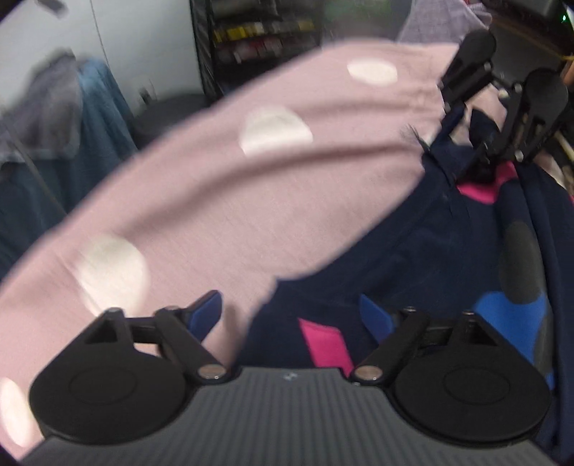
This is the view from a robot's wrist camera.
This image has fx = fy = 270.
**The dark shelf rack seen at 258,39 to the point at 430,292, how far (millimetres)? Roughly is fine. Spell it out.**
Seven hundred forty millimetres.

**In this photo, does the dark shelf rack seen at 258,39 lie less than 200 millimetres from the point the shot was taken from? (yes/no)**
No.

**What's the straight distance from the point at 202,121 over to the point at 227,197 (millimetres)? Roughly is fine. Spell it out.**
One hundred eight millimetres.

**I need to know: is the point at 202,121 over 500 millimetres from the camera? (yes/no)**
No.

